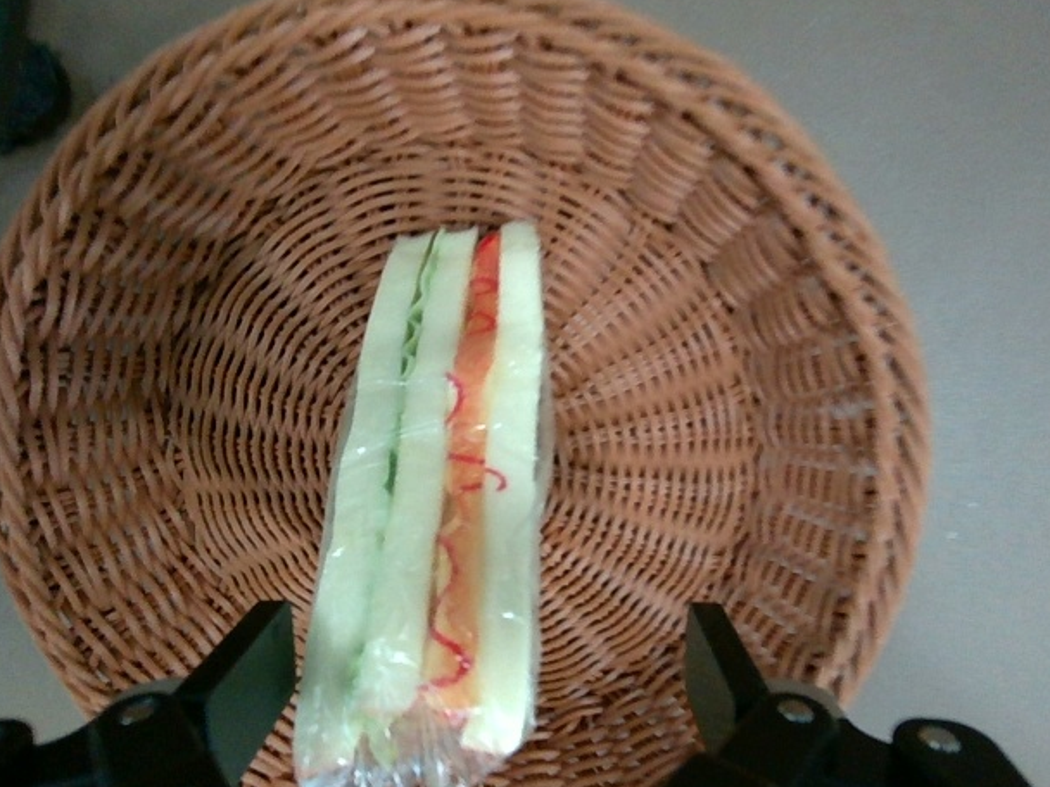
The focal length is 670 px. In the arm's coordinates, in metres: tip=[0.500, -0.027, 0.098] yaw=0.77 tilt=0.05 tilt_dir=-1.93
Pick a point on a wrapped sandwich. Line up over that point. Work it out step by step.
Wrapped sandwich: at (439, 513)
Where the gripper would land: (495, 615)
Gap right in the image ≈ -0.012 m
Gap up in the image ≈ 0.027 m
Image right, in the arm's axes = (cos(yaw), sin(yaw)) = (cos(0.77), sin(0.77)) = (0.718, 0.696)
Image up, in the arm's axes = (-sin(yaw), cos(yaw)) = (-0.696, 0.718)
Move = gap right * image right + gap up * image up = -0.012 * (0.718, 0.696) + 0.027 * (-0.696, 0.718) = (-0.027, 0.011) m
Goal = tip + move = (0.500, -0.027) + (-0.027, 0.011) = (0.473, -0.016) m
Distance to move = sqrt((-0.027)^2 + 0.011^2) = 0.029 m
Lined up before moving (within 0.02 m)? 0.029 >= 0.02, so no
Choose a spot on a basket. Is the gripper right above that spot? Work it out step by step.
Basket: at (748, 392)
Where the gripper would land: (495, 615)
Gap right in the image ≈ 0.082 m
Gap up in the image ≈ 0.040 m
Image right, in the arm's axes = (cos(yaw), sin(yaw)) = (cos(0.77), sin(0.77)) = (0.718, 0.696)
Image up, in the arm's axes = (-sin(yaw), cos(yaw)) = (-0.696, 0.718)
Move = gap right * image right + gap up * image up = 0.082 * (0.718, 0.696) + 0.040 * (-0.696, 0.718) = (0.031, 0.086) m
Goal = tip + move = (0.500, -0.027) + (0.031, 0.086) = (0.531, 0.059) m
Distance to move = sqrt(0.031^2 + 0.086^2) = 0.091 m
Lined up (within 0.02 m)? 0.091 >= 0.02, so no
